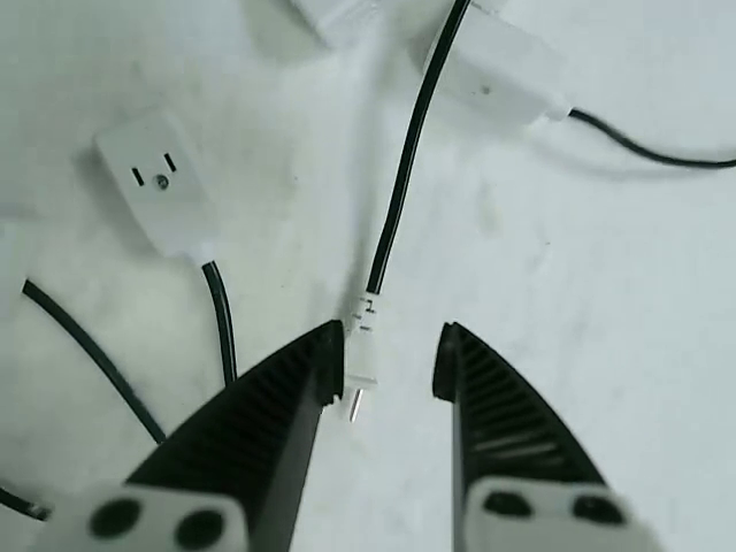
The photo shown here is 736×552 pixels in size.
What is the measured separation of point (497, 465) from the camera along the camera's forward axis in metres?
0.084

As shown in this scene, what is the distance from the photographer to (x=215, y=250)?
0.203 meters

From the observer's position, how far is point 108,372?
0.198 metres

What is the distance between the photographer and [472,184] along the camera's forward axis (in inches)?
8.41

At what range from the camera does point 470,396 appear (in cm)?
10.3

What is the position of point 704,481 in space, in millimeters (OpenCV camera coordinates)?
(154, 96, 234)

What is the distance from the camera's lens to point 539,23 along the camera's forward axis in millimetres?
213

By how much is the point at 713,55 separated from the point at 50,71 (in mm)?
267

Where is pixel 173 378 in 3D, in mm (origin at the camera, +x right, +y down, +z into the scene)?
(-73, 43, 204)

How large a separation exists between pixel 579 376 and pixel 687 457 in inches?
2.53

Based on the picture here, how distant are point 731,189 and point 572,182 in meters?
0.074

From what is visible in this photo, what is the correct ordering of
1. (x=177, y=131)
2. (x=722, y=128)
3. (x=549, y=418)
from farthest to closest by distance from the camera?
(x=722, y=128)
(x=177, y=131)
(x=549, y=418)

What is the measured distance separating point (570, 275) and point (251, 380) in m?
0.160

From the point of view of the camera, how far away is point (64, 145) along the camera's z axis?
0.635 feet

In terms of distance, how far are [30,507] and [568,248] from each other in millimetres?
236

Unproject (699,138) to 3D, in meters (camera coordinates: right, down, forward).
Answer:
(0.145, -0.056, 0.225)

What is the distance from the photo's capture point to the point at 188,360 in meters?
0.204

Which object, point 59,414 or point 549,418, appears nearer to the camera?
point 549,418

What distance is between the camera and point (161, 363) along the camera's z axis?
203mm

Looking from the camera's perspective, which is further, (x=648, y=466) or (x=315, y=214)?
(x=648, y=466)

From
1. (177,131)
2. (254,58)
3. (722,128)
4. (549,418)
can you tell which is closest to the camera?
(549,418)

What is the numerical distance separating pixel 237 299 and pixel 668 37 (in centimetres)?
21.0

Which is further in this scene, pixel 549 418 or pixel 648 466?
pixel 648 466
